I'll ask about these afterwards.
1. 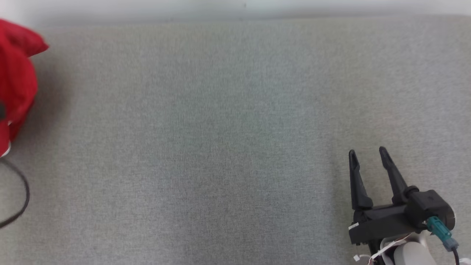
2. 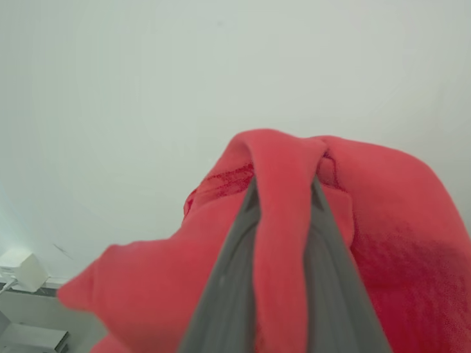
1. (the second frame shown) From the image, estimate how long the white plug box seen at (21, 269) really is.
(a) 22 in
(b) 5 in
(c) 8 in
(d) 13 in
(b) 5 in
